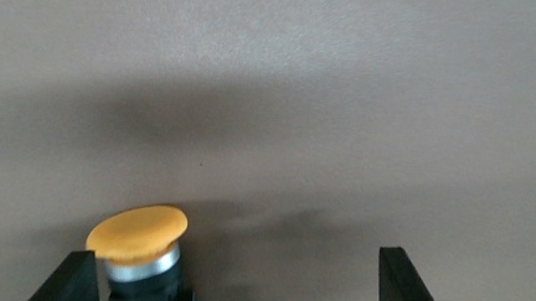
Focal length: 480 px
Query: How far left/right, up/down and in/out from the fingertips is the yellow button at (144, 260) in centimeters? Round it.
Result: Your fingertips get to the yellow button at (144, 260) if you move the hand 4 centimetres left, 1 centimetre down and 2 centimetres forward.
